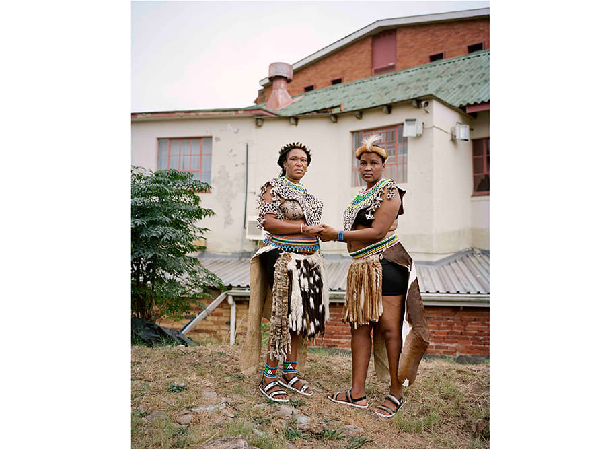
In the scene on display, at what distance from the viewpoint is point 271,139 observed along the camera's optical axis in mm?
5854

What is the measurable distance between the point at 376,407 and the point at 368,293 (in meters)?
0.77

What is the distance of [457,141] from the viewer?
20.2 feet

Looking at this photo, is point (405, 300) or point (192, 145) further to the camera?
point (192, 145)

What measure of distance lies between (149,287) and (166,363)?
48.6 inches

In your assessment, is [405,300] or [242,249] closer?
[405,300]

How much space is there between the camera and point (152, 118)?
17.0 feet

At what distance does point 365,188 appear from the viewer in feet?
10.4

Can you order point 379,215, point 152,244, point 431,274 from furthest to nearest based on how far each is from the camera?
point 431,274 > point 152,244 > point 379,215

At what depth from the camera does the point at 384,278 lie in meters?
3.00

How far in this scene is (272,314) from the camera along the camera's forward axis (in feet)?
10.4

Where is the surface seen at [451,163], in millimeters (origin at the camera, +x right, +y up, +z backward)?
(2008, 796, -6067)

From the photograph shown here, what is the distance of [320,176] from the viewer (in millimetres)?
5862

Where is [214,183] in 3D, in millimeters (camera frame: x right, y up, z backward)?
(-955, 467, -5310)

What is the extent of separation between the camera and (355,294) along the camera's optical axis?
3023 millimetres

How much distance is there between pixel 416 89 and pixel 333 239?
4.89 m

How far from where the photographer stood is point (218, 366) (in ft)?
12.4

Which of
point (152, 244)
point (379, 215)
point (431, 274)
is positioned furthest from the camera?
point (431, 274)

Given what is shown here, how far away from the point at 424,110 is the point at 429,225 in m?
1.50

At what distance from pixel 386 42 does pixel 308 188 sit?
2.38m

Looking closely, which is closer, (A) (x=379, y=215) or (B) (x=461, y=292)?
(A) (x=379, y=215)

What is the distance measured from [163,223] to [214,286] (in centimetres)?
99

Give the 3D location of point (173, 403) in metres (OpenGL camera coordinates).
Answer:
(-0.81, -1.16, -3.03)
